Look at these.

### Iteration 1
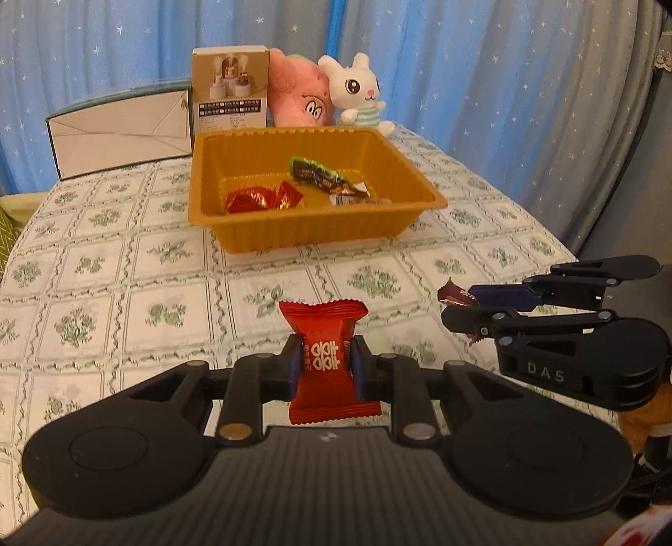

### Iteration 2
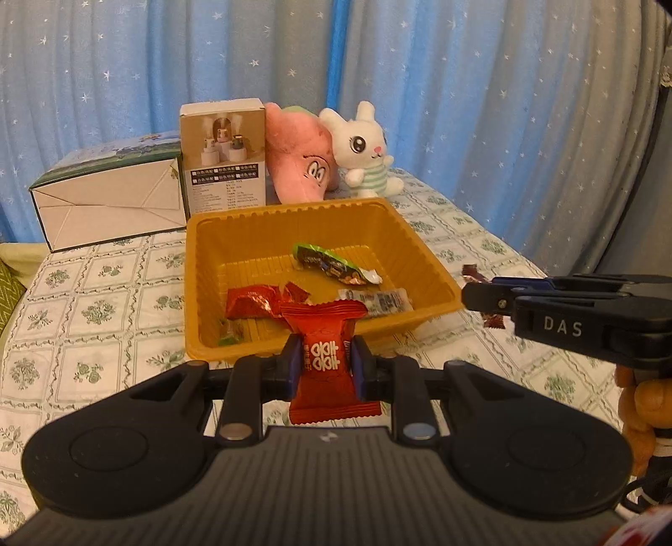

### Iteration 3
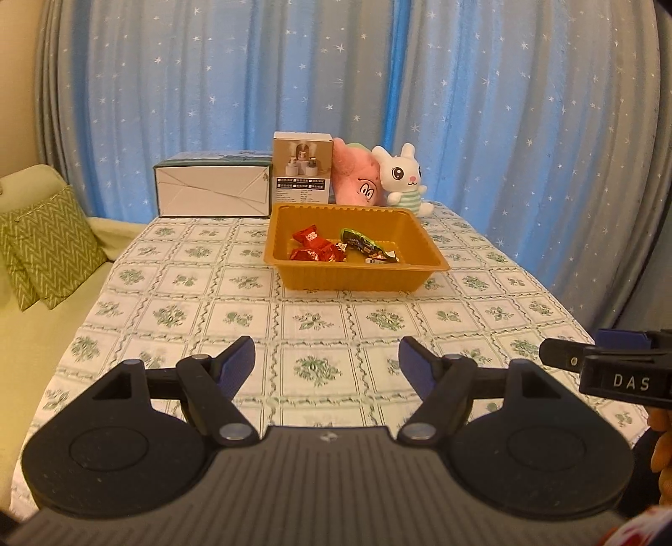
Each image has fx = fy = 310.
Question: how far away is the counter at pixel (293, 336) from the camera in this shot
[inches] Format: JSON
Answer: {"result_in": 15.4}

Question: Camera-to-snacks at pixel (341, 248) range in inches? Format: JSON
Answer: {"result_in": 22.0}

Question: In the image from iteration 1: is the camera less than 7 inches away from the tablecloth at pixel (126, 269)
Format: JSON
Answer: {"result": false}

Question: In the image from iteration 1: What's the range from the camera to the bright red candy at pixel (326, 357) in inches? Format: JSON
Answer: {"result_in": 5.5}

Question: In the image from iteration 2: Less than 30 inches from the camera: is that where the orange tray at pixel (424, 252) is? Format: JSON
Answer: {"result": true}

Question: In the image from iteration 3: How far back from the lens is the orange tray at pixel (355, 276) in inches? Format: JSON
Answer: {"result_in": 17.9}

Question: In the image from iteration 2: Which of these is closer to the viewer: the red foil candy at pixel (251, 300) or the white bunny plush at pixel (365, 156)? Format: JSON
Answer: {"result": "red foil candy"}

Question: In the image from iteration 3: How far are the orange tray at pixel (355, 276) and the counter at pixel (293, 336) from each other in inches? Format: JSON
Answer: {"result_in": 5.0}

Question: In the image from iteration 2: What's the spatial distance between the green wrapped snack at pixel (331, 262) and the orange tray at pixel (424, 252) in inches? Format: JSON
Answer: {"result_in": 4.4}

